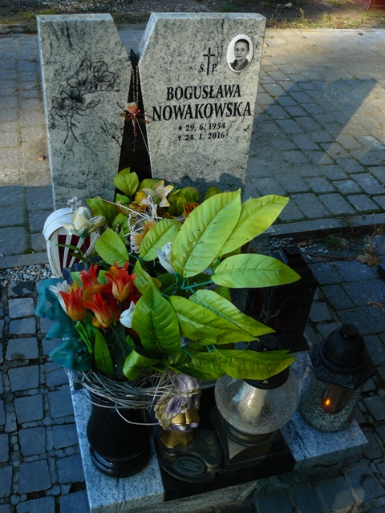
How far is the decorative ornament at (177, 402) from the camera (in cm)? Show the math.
Edges: (179, 374), (179, 431)
Real span: about 13.6 cm
Apparent span = 431 - 374 = 57 px
Focal length: about 530 px
Depth = focal length * real span / apparent span = 530 * 13.6 / 57 = 126.5 cm
